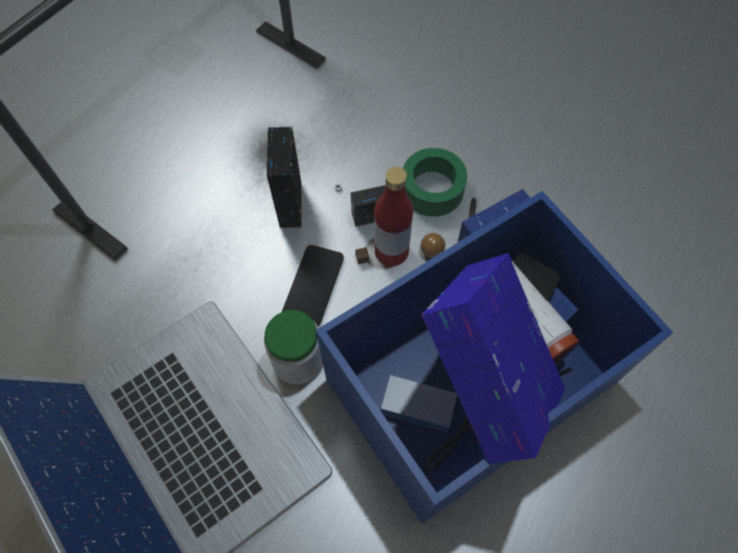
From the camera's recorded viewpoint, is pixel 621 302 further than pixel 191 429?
No

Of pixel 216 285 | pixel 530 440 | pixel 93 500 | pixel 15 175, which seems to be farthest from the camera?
pixel 15 175

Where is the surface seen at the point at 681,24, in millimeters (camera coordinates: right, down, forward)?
(645, -521, 1395)

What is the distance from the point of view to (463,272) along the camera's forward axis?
862 millimetres

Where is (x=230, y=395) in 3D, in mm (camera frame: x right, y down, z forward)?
(-215, 185, 1046)

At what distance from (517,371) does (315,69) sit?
0.818m

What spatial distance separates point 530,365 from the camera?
81.9cm

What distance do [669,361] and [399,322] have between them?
442mm

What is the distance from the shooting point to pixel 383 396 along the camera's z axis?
1.054 m

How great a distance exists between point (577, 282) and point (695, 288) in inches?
11.12

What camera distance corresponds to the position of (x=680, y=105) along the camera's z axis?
130.3 centimetres

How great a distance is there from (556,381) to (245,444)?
46.5 centimetres

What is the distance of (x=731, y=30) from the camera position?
4.549 ft

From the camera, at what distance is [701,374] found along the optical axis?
1071mm

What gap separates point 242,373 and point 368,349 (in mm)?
204

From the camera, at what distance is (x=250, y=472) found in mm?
995

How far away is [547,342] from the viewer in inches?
35.55

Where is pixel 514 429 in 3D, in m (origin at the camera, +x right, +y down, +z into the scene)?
(0.164, 0.172, 0.761)

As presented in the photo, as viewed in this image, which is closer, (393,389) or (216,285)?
(393,389)

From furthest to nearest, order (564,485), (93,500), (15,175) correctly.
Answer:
(15,175), (564,485), (93,500)

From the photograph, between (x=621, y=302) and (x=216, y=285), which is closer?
(x=621, y=302)

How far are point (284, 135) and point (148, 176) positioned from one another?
31.7 cm

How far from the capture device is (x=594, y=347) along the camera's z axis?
105.1 cm
